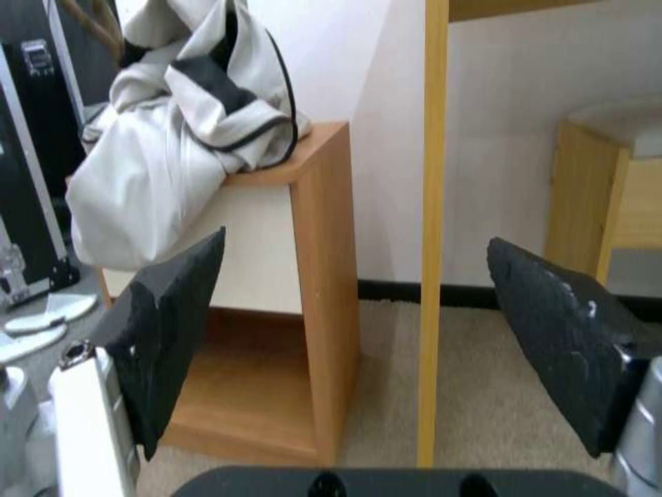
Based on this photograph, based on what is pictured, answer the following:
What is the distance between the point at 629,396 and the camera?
0.073 metres

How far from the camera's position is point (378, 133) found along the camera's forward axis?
0.926m

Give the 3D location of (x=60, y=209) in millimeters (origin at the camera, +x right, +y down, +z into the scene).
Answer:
(-1201, -131, 1493)

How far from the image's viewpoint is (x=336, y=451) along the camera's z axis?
611 mm

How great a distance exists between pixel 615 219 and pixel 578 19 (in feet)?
1.209

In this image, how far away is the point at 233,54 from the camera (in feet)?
1.498

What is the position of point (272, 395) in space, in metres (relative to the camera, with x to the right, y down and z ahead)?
(-0.118, 0.228, 0.697)

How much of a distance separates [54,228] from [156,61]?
1.156 meters

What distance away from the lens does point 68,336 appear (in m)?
1.069

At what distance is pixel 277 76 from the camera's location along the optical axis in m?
0.465

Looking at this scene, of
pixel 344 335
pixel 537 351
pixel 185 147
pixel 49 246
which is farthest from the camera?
pixel 49 246

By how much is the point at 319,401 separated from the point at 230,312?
0.459m

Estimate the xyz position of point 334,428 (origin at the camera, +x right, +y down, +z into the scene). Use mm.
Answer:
(7, 236, 592)

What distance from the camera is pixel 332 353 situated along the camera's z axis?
1.931ft

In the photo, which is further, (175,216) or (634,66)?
(634,66)

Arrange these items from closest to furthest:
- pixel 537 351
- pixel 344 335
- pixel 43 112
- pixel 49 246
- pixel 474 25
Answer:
pixel 537 351 → pixel 344 335 → pixel 474 25 → pixel 49 246 → pixel 43 112

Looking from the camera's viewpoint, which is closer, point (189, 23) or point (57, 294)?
point (189, 23)

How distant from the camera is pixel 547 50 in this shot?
0.753 meters

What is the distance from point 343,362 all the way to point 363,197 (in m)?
0.432

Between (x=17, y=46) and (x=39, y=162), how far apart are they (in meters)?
0.524

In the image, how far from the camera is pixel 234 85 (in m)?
0.442

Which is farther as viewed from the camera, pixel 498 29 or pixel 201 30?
pixel 498 29

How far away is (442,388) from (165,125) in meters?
0.681
